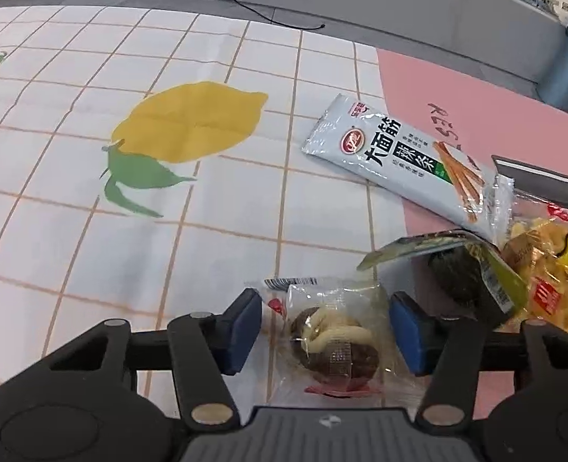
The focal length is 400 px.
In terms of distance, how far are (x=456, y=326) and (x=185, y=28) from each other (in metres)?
0.31

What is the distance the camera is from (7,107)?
216 mm

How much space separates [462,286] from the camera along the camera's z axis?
0.16m

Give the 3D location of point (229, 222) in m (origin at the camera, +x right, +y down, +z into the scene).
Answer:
(-0.027, -0.004, 0.197)

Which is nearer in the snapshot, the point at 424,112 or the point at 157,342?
the point at 157,342

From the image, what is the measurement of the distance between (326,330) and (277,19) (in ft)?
4.10

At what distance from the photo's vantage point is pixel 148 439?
0.06m

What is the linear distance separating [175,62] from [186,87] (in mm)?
34

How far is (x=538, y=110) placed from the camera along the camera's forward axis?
13.41 inches

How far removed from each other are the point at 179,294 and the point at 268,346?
0.04m

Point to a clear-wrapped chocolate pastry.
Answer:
(334,347)

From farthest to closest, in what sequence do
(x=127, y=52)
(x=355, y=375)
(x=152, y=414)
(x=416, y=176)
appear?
(x=127, y=52) → (x=416, y=176) → (x=355, y=375) → (x=152, y=414)

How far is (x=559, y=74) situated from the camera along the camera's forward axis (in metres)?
1.13

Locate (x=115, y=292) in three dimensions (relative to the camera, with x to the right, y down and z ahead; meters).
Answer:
(-0.076, 0.028, 0.165)

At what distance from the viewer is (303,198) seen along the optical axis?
214 millimetres

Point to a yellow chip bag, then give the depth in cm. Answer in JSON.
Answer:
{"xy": [560, 276], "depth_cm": 17.1}

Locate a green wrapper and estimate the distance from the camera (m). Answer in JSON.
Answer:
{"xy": [467, 276], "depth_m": 0.153}

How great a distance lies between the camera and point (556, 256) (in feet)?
0.58

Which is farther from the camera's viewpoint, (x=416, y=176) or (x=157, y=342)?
(x=416, y=176)

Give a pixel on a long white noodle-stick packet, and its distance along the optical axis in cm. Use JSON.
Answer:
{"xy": [407, 159], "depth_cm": 23.1}

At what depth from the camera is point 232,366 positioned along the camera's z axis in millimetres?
105
